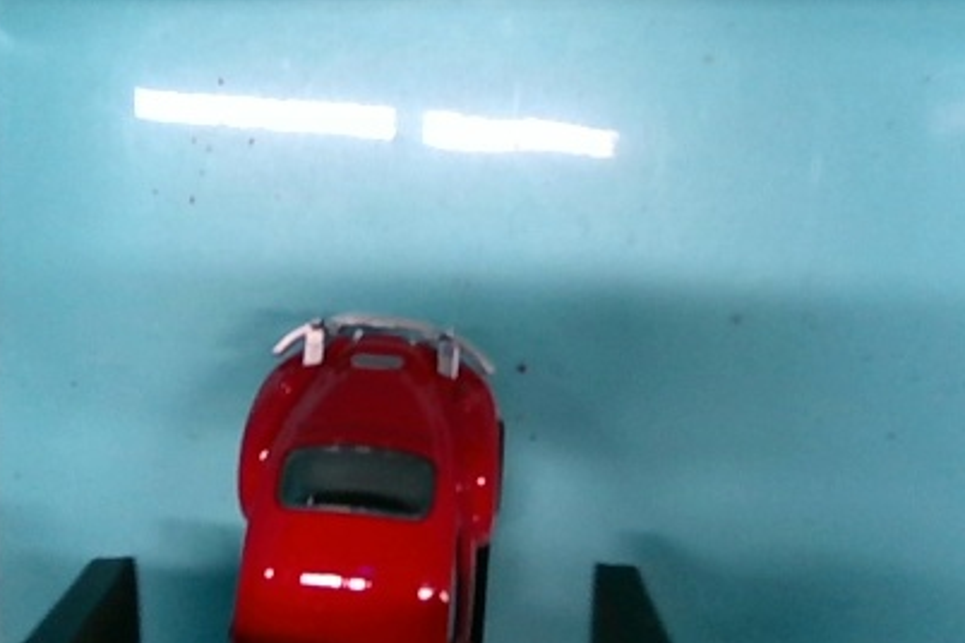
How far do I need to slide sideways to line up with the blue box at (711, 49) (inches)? Right: 2.4 inches
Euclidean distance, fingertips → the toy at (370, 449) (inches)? 1.5 inches
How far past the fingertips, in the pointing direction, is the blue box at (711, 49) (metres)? 0.016 metres
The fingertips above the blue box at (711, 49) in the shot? No
